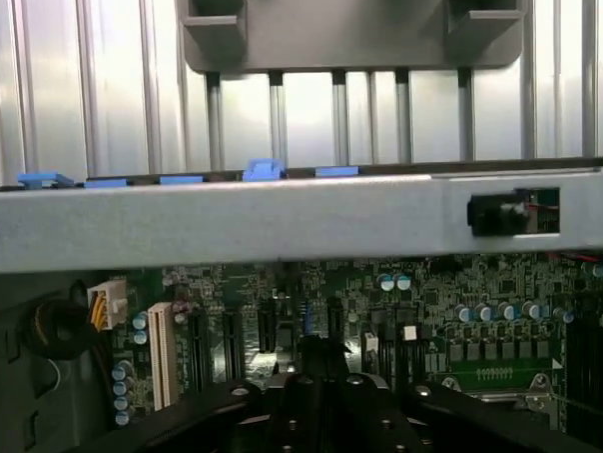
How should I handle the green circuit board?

Ground yourself first and avoid touching its components or contacts.

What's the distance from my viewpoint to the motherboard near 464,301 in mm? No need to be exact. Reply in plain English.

Roughly 233 millimeters from the viewpoint.

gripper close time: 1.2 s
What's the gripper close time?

The gripper close time is 1.2 s.

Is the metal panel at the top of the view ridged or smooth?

Ridged

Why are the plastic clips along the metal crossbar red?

They aren't red, the clips along the crossbar are blue.

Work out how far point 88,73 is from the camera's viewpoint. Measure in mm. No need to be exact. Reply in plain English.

Point 88,73 sits about 244 millimeters away.

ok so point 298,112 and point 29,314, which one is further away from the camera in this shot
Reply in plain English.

point 298,112

